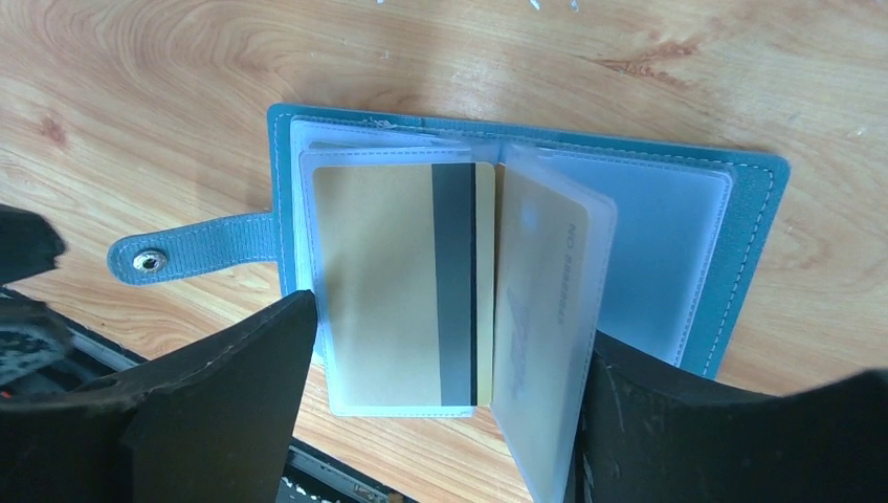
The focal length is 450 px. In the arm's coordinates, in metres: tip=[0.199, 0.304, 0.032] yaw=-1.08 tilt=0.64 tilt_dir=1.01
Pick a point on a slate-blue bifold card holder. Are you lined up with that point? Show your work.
Slate-blue bifold card holder: at (749, 210)
Going straight down, the gripper lands at: (421, 303)
Offset right in the picture ≈ 0.090 m
Offset up in the picture ≈ 0.035 m
Picture right, in the arm's axes = (cos(yaw), sin(yaw)) = (cos(-1.08), sin(-1.08)) = (0.471, -0.882)
Picture up, in the arm's axes = (-sin(yaw), cos(yaw)) = (0.882, 0.471)
Move = offset right × picture right + offset up × picture up = 0.090 × (0.471, -0.882) + 0.035 × (0.882, 0.471) = (0.073, -0.063) m
Goal = tip + move = (0.199, 0.304) + (0.073, -0.063) = (0.272, 0.241) m
Distance to move = √(0.073² + (-0.063)²) = 0.096 m
Lined up (within 0.02 m)? 0.096 ≥ 0.02, so no
